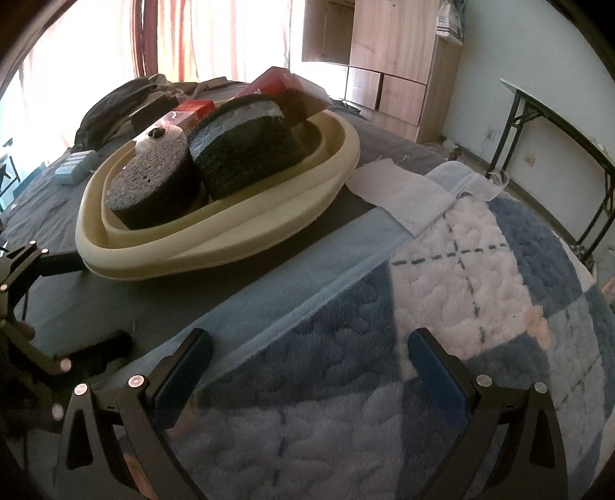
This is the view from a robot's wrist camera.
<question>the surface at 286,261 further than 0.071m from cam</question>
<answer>Yep</answer>
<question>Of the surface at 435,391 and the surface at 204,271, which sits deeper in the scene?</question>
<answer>surface at 204,271</answer>
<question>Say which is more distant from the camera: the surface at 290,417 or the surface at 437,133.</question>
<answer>surface at 437,133</answer>
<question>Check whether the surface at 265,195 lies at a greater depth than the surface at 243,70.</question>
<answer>Nope</answer>
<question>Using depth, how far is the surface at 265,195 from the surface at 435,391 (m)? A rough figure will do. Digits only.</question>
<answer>0.13</answer>
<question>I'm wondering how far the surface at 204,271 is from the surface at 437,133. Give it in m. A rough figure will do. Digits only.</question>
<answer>2.23</answer>
